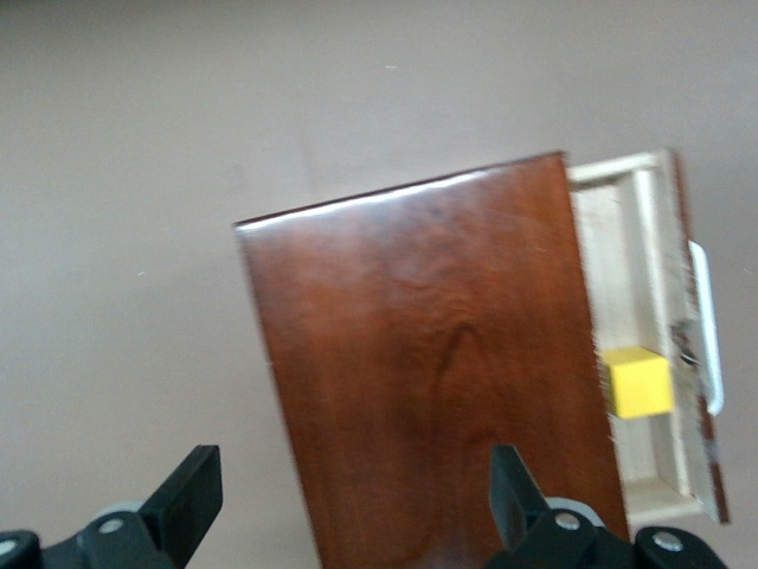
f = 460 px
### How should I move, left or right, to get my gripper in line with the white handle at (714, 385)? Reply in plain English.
Horizontally, the white handle at (714, 385) is offset from the gripper to the right.

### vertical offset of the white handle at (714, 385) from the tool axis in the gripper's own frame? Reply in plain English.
In gripper coordinates, the vertical correction needed to align with the white handle at (714, 385) is 38 mm down.

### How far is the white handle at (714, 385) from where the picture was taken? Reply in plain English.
The z-distance from the camera to the white handle at (714, 385) is 383 mm.

